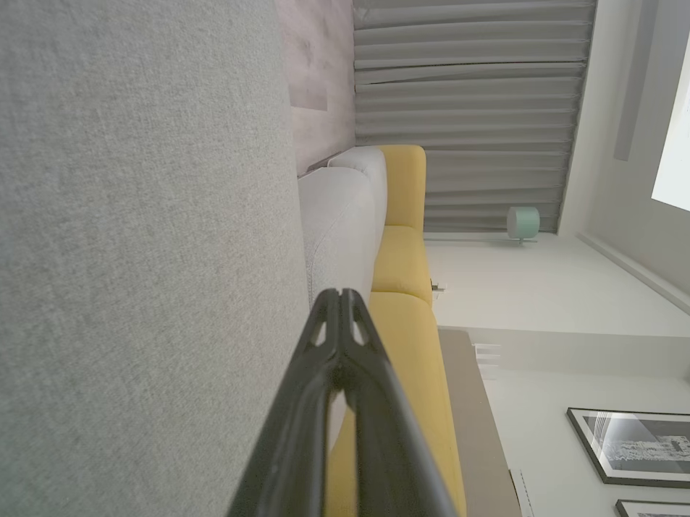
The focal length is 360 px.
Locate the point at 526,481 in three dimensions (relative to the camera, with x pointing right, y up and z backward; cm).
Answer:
(74.0, -91.2, -139.1)

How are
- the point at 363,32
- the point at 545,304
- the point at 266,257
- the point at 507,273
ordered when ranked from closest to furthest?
the point at 266,257, the point at 545,304, the point at 507,273, the point at 363,32

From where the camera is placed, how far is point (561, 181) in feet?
11.297

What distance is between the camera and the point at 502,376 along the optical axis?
1.990m

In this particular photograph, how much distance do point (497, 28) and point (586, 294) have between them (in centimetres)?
234.3

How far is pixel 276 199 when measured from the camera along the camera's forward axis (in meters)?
0.309

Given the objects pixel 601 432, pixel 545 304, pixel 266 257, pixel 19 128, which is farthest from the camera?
pixel 545 304

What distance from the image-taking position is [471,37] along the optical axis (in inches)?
122.61

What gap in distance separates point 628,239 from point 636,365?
54.15 inches

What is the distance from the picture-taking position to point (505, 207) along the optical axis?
359.2 cm

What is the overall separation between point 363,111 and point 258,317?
11.544 ft

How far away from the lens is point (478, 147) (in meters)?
3.426

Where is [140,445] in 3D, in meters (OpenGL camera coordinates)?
(-0.089, -0.082, -0.147)

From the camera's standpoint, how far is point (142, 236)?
0.489ft

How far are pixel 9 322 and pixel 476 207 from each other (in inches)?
151.56

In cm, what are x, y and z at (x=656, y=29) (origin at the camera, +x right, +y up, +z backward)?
(231.9, 171.5, -260.1)

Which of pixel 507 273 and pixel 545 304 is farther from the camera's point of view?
pixel 507 273

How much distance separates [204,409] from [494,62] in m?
3.745

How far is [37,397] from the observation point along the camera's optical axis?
0.106m

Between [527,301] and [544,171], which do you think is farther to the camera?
[544,171]

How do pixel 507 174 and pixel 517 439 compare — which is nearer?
pixel 517 439

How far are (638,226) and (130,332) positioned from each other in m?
3.545

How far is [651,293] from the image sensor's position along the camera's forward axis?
232.1 cm
